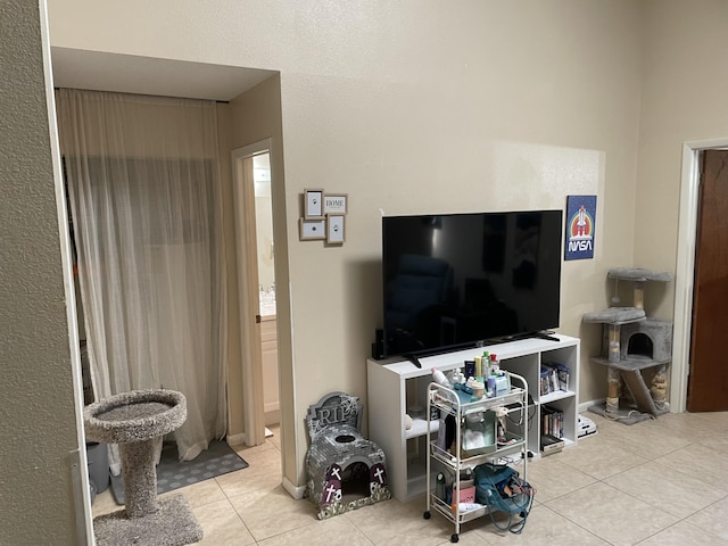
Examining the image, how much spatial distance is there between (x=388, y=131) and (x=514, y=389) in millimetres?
1628

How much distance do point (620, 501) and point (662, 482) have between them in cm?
38

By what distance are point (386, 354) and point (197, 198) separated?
64.1 inches

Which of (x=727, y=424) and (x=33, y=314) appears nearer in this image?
(x=33, y=314)

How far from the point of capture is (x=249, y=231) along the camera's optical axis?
12.0 feet

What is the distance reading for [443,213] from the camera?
345cm

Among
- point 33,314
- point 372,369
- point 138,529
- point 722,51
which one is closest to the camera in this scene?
point 33,314

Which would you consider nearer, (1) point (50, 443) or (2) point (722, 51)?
(1) point (50, 443)

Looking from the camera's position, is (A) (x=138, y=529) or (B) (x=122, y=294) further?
(B) (x=122, y=294)

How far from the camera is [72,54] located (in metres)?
2.46

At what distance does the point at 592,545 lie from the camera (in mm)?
2576

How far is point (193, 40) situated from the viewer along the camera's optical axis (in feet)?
8.59

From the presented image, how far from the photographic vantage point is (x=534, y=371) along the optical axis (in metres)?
3.49

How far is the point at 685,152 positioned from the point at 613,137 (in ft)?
1.69

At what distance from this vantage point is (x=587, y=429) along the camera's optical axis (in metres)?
3.84

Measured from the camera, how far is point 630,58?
4.25 m

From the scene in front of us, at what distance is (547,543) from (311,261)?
6.08 ft

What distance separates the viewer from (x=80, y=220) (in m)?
3.16

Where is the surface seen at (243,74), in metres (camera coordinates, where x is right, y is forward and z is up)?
(-0.64, 2.90, 1.06)

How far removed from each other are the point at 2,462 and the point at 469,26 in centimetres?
342

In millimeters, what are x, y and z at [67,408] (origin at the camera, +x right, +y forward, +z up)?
(-495, 904, -227)

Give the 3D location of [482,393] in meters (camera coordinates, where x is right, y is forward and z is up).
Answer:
(0.58, 2.66, -0.59)

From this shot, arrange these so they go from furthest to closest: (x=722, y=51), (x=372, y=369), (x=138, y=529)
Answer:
1. (x=722, y=51)
2. (x=372, y=369)
3. (x=138, y=529)
